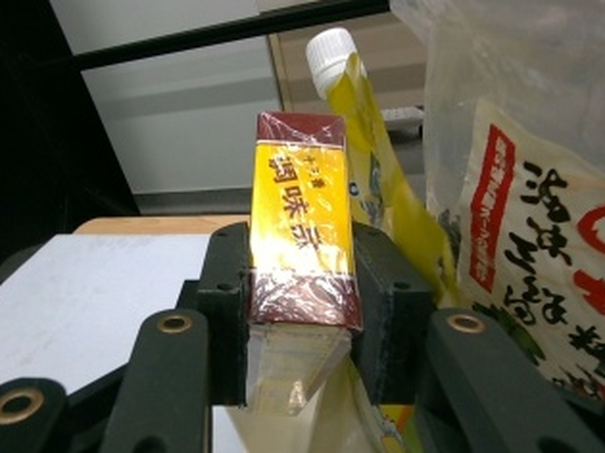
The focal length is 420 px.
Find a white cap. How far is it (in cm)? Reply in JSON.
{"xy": [331, 47], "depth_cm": 16.0}
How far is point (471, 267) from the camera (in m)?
0.18
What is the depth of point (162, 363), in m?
0.06
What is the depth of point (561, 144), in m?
0.11
